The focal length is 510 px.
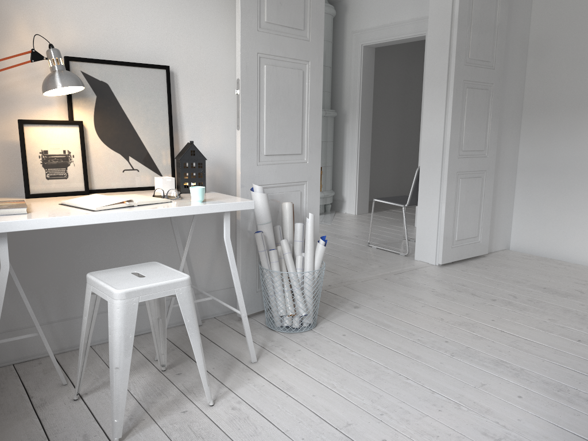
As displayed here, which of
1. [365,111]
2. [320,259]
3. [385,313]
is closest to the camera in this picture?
[320,259]

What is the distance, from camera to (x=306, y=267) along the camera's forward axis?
9.32ft

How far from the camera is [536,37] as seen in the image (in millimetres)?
4506

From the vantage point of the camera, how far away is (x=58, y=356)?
2430 mm

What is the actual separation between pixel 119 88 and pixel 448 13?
2672 mm

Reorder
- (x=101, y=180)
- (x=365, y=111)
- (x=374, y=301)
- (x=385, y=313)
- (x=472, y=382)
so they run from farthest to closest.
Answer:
(x=365, y=111) > (x=374, y=301) > (x=385, y=313) > (x=101, y=180) > (x=472, y=382)

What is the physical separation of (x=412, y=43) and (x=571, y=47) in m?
4.01

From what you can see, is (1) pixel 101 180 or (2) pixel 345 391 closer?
(2) pixel 345 391

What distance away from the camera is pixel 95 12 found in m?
2.35

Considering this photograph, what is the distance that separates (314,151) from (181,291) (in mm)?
1542

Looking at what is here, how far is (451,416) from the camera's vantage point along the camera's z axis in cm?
197

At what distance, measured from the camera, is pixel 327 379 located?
2249mm

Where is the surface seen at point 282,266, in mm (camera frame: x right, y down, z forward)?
(-65, 263, 2827)

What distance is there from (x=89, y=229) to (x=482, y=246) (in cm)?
332

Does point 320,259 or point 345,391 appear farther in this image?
point 320,259

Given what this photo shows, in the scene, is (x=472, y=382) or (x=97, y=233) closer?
(x=472, y=382)

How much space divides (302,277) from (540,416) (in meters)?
1.32

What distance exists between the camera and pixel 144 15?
249cm

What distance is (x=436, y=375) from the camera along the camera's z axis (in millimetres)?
2298

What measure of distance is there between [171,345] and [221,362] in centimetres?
33

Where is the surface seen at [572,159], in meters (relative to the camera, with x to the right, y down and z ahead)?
(2.38, -0.51, 4.35)

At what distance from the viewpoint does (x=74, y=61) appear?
2.29m

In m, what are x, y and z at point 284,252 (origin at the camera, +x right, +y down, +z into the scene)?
(-0.05, 0.19, 2.84)
